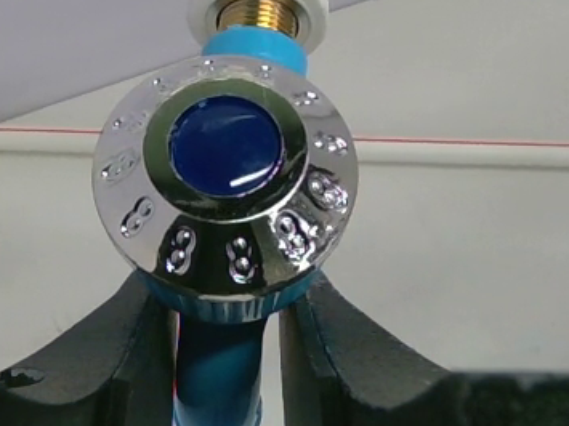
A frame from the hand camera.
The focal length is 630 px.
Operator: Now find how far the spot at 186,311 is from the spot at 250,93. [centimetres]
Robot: 3.6
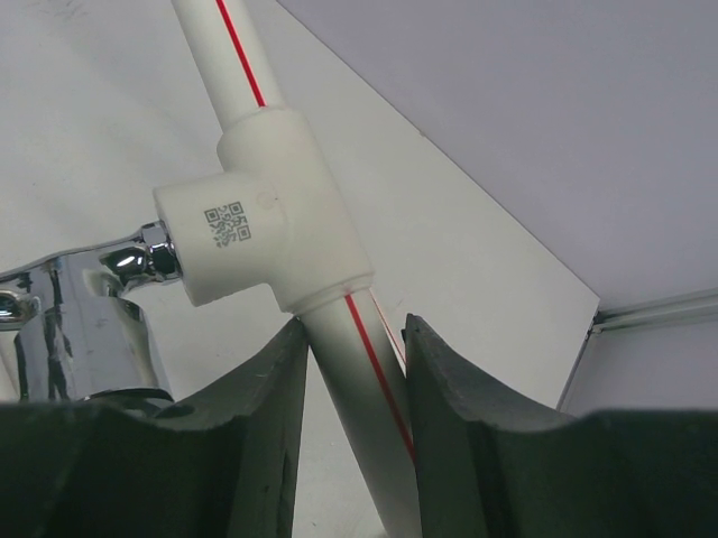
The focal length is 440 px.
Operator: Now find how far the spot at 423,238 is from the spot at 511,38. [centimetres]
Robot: 27.1
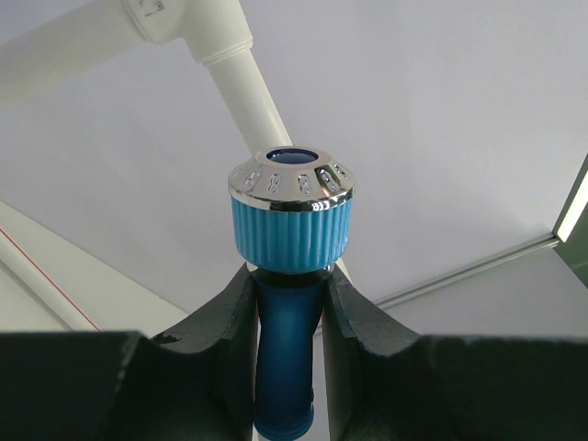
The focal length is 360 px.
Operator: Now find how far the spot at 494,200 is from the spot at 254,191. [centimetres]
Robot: 81.7
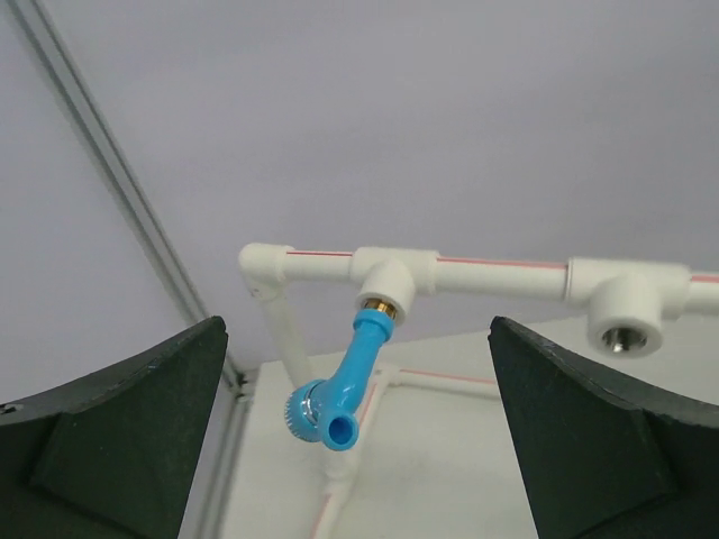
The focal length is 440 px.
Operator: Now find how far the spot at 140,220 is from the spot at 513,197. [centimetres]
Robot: 53.1
